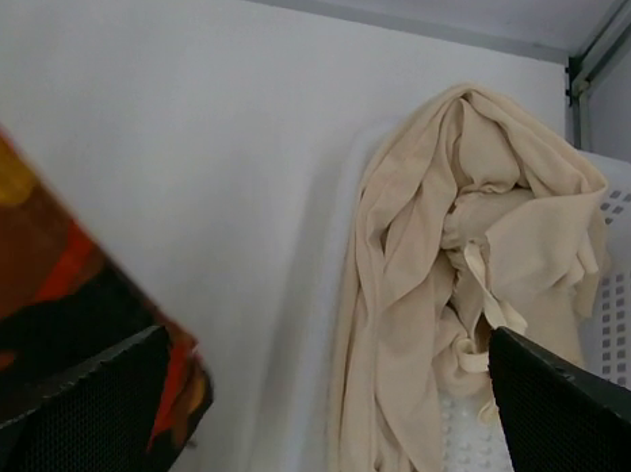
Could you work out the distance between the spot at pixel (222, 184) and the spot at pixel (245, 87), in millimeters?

Approx. 102 millimeters

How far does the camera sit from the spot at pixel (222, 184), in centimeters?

Approx. 46 centimeters

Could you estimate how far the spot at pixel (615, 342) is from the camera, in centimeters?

Approx. 39 centimeters

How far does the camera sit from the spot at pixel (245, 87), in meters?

Approx. 0.50 meters

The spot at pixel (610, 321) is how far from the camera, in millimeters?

Approx. 406 millimeters

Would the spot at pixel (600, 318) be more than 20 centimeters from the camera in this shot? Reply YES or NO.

YES

